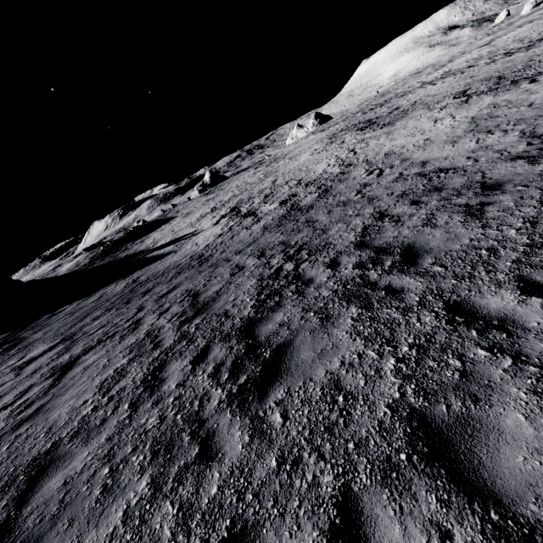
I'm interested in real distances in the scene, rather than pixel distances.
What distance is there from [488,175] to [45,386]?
1451 cm

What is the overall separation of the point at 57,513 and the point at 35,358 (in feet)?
28.4

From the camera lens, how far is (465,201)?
301 inches

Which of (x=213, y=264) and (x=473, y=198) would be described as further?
(x=213, y=264)

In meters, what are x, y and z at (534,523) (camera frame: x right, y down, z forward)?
(1.90, 1.82, 1.97)

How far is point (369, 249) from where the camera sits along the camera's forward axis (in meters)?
7.36

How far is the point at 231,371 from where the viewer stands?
4.91 meters

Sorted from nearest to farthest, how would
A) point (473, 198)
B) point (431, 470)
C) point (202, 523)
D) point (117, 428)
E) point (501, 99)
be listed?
point (431, 470) < point (202, 523) < point (117, 428) < point (473, 198) < point (501, 99)

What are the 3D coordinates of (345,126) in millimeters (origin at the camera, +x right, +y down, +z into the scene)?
(13467, -26241, 49250)

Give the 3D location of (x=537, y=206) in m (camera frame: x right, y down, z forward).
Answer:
(5.77, -1.41, 5.89)

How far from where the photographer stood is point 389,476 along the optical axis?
8.38 ft

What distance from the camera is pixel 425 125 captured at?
1958 centimetres

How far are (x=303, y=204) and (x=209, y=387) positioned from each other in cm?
1385

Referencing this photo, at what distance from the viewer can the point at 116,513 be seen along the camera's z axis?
3.24m

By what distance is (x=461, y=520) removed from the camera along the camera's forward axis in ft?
6.95

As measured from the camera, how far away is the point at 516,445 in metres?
2.41

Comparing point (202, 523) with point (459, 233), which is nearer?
point (202, 523)

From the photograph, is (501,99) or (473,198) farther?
(501,99)

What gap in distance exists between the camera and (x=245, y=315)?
22.1ft

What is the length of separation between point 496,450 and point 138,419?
4.92 meters

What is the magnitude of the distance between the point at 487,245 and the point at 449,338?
9.25 ft

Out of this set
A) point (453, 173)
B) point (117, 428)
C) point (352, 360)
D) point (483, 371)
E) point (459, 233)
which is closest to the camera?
point (483, 371)

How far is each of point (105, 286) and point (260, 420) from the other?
19.2m
